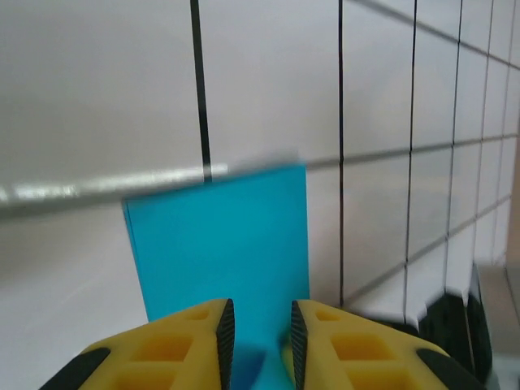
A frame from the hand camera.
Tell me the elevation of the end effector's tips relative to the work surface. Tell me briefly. I'd estimate 5.5 centimetres.
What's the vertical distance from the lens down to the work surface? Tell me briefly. The camera is at 12.0 centimetres.
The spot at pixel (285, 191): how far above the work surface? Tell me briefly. It's 0.0 centimetres up.
